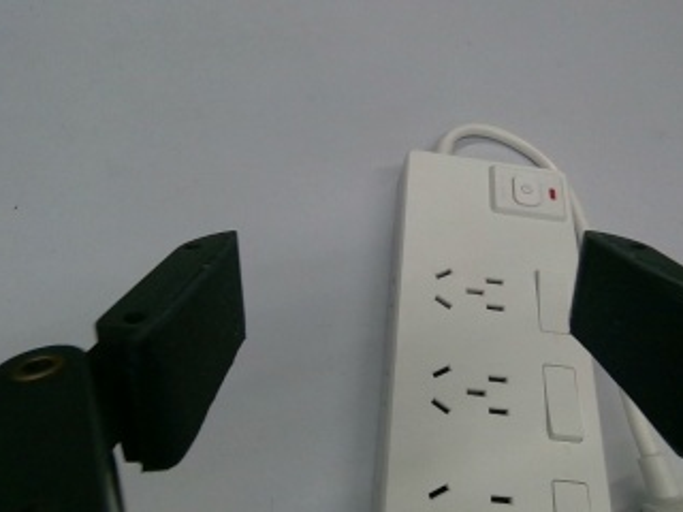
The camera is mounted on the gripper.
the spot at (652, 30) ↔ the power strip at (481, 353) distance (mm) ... 311
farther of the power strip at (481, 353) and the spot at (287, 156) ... spot at (287, 156)
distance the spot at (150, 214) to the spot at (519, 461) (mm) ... 205
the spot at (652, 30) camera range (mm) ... 332
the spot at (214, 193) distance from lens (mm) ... 250
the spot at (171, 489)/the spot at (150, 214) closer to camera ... spot at (171, 489)
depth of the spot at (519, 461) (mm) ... 170
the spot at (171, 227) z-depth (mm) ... 240
